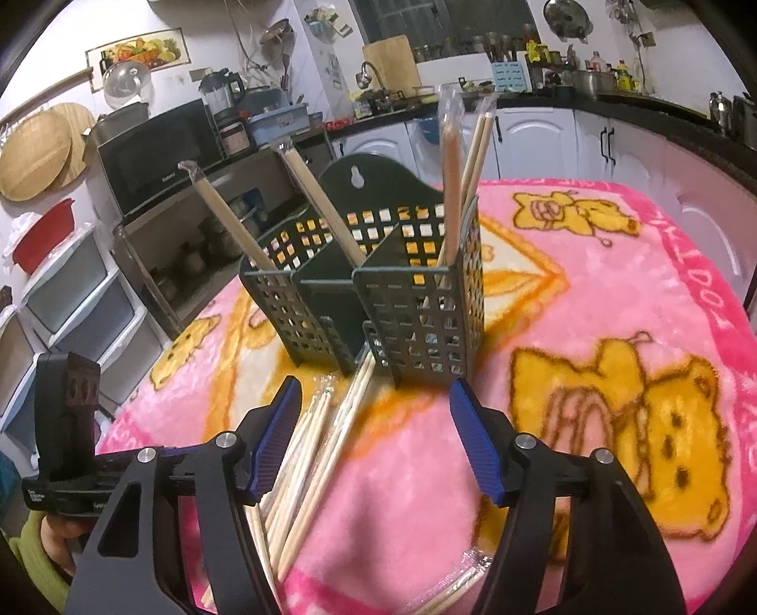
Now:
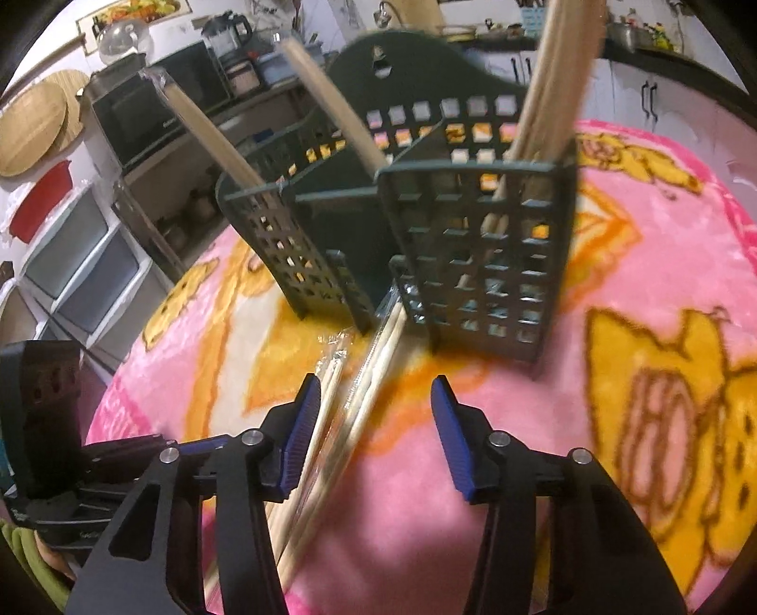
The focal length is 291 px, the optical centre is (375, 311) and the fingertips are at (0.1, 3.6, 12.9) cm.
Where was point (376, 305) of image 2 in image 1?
[355, 354]
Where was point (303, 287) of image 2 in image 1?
[300, 341]
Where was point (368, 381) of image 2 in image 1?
[349, 408]
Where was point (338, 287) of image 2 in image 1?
[327, 342]
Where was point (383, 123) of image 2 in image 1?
[358, 222]
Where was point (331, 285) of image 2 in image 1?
[322, 341]
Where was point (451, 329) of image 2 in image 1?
[407, 369]
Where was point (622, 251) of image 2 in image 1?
[550, 300]
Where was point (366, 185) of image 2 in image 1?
[347, 277]
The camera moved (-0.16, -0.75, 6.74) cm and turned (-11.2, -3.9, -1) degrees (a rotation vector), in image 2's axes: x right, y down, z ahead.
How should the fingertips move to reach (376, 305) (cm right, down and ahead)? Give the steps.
Match in image 1: (355, 354)
Lens distortion: small
Corrected for the turn = (355, 354) rotated by (11.2, 3.9, 1) degrees = (375, 297)
Shift in y = 297 - 305 = -8 px, too small to triangulate
Depth by eye ~ 16.7 cm
Right of the camera = (x - centre x) * depth / focal length = (376 - 375) * 16.7 / 291 = 0.1 cm
Down from the camera = (y - centre y) * depth / focal length = (305 - 311) * 16.7 / 291 = -0.3 cm
Offset = (right, down, depth) - fingertips = (0.1, -0.3, 16.7) - (0.1, 3.6, 12.9) = (0.0, -3.9, 3.8) cm
Is that point where the fingertips would close? no
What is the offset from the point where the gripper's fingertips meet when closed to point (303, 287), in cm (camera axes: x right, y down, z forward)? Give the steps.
Match in image 1: (300, 341)
Lens distortion: too large to triangulate
Depth by eye ~ 18.7 cm
Right of the camera = (x - centre x) * depth / focal length = (303 - 375) * 18.7 / 291 = -4.6 cm
Down from the camera = (y - centre y) * depth / focal length = (287 - 311) * 18.7 / 291 = -1.5 cm
Offset = (right, down, depth) - fingertips = (-4.6, -1.5, 18.7) - (0.1, 3.6, 12.9) = (-4.7, -5.1, 5.8) cm
Is that point where the fingertips would close? no
